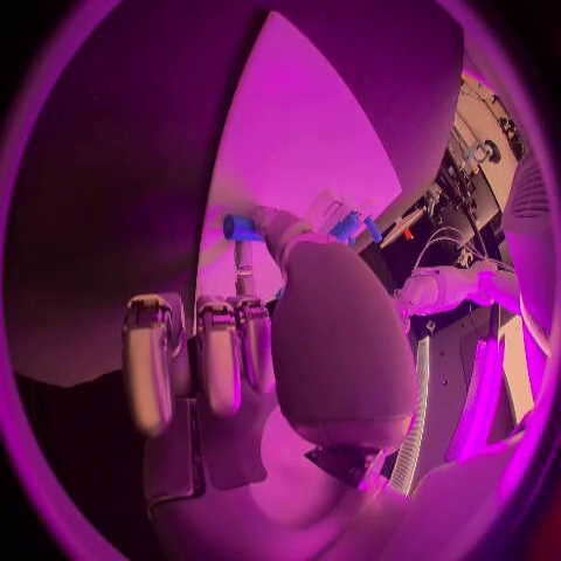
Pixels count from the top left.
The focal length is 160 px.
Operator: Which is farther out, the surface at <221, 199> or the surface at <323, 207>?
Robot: My answer is the surface at <323, 207>.
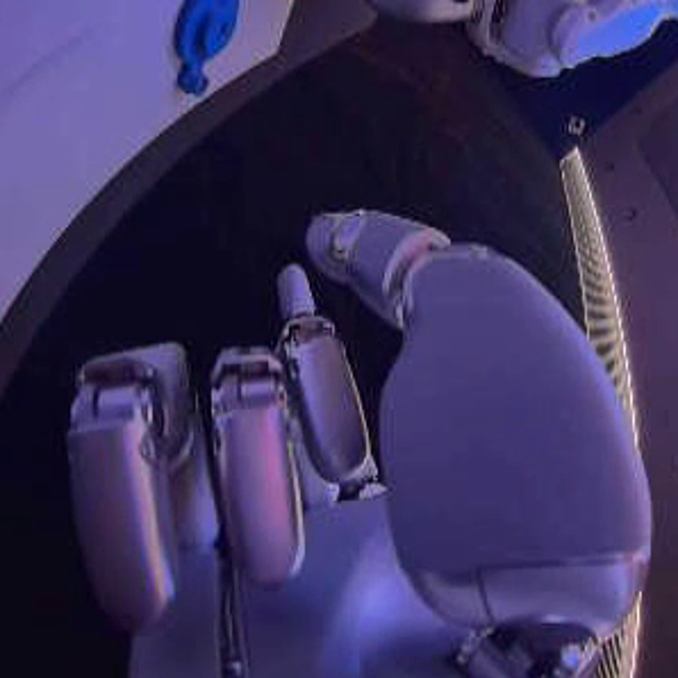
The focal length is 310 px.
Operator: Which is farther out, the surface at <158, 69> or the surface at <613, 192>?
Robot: My answer is the surface at <613, 192>.
